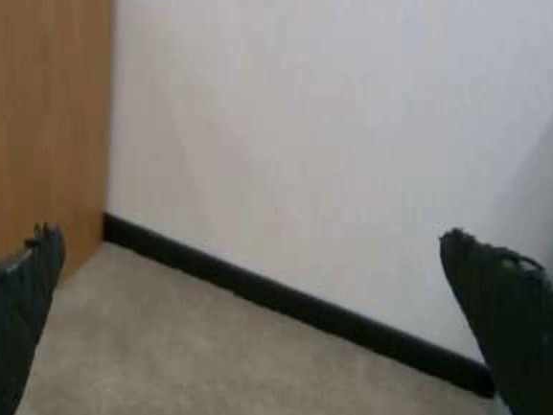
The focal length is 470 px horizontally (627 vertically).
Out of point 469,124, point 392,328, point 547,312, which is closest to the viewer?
point 547,312

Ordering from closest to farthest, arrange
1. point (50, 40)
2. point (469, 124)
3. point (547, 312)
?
point (547, 312) → point (50, 40) → point (469, 124)

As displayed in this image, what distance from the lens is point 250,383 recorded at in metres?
0.786

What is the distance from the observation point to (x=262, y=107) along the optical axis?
87.7cm

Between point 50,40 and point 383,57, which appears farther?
point 383,57

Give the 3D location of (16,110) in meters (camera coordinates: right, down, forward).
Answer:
(-0.386, -0.109, 0.658)

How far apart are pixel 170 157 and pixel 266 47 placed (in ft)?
0.839

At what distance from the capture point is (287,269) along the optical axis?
945 millimetres

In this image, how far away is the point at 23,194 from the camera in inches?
27.70

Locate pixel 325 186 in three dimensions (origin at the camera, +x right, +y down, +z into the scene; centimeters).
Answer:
(8.8, -2.9, 88.8)

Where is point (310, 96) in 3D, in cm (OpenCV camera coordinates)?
(5.7, -14.8, 85.6)

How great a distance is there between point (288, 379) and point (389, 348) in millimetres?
229

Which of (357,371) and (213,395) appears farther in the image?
(357,371)

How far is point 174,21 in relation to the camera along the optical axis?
87.2cm

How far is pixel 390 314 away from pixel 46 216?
2.140ft

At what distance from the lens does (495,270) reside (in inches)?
4.36

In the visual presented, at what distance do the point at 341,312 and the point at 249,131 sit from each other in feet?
1.052

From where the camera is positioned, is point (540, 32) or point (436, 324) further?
point (436, 324)

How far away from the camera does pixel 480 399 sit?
0.912 m

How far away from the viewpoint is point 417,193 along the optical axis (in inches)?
33.74

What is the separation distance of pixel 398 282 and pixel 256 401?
32.5 cm

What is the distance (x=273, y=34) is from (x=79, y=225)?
1.510 ft

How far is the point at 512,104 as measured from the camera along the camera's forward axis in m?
0.795
